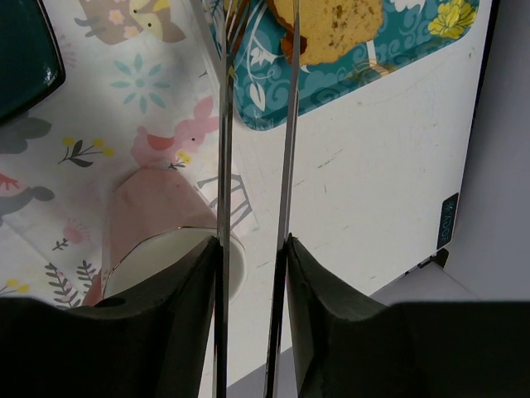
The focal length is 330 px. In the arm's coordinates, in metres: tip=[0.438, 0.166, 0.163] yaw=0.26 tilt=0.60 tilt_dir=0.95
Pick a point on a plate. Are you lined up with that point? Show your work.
Plate: pixel (31, 70)
Spot straight below the gripper: (174, 144)
Offset right in the picture ~ -0.078 m
Offset up in the picture ~ 0.063 m
Picture right, in the arm's axes = (cos(yaw), sin(yaw)) = (cos(0.26), sin(0.26)) = (0.966, 0.257)
Picture up, in the arm's axes = (-sin(yaw), cos(yaw)) = (-0.257, 0.966)
Move = offset right * picture right + offset up * picture up = -0.078 * (0.966, 0.257) + 0.063 * (-0.257, 0.966) = (-0.092, 0.041) m
Target = tip + move = (0.438, 0.166) + (-0.092, 0.041) = (0.346, 0.207) m
Distance to move = sqrt((-0.092)**2 + 0.041**2) = 0.101 m
Lined up (within 0.02 m)? 0.101 >= 0.02, so no
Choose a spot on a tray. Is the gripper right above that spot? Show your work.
Tray: pixel (416, 28)
Spot straight below the gripper: (174, 144)
Offset right in the picture ~ 0.241 m
Offset up in the picture ~ 0.081 m
Picture right, in the arm's axes = (cos(yaw), sin(yaw)) = (cos(0.26), sin(0.26)) = (0.966, 0.257)
Picture up, in the arm's axes = (-sin(yaw), cos(yaw)) = (-0.257, 0.966)
Move = offset right * picture right + offset up * picture up = 0.241 * (0.966, 0.257) + 0.081 * (-0.257, 0.966) = (0.212, 0.140) m
Target = tip + move = (0.438, 0.166) + (0.212, 0.140) = (0.650, 0.306) m
Distance to move = sqrt(0.212**2 + 0.140**2) = 0.254 m
Lined up (within 0.02 m)? 0.254 >= 0.02, so no
